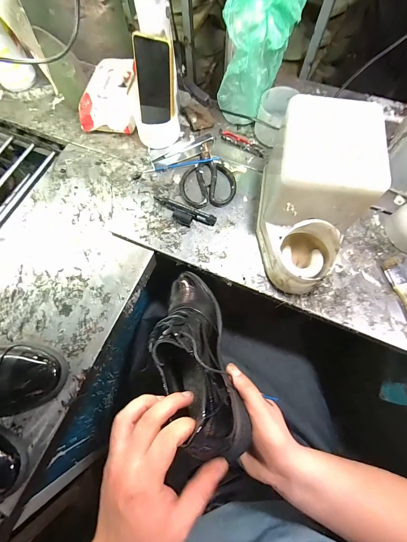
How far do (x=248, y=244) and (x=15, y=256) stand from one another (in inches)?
17.00

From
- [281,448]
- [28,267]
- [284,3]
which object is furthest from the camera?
[28,267]

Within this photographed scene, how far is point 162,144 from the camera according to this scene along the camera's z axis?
53.0cm

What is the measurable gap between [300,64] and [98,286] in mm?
836

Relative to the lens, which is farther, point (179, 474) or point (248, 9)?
point (248, 9)

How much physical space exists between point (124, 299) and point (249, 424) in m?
0.269

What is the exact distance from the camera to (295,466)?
264 mm

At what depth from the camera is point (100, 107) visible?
518 millimetres

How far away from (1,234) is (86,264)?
0.639 feet

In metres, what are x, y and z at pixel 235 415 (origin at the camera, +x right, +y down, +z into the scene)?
(0.035, 0.158, 0.270)

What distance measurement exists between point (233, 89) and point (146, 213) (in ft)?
0.962

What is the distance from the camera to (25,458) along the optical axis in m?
0.329

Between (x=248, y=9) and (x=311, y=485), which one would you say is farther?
(x=248, y=9)

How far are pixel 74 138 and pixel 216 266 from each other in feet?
1.444

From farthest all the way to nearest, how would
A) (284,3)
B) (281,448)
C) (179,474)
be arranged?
(284,3) > (281,448) > (179,474)

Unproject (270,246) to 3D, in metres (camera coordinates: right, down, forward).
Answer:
(0.111, -0.040, 0.406)

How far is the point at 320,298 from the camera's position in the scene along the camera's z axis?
0.416 meters

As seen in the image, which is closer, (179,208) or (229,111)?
(179,208)

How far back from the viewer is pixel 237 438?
257 mm

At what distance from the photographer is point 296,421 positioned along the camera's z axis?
48.4 centimetres

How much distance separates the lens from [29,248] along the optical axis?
0.465 m

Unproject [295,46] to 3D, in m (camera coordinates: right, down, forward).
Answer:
(0.291, -0.708, 0.781)

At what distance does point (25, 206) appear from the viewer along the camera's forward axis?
0.496 metres
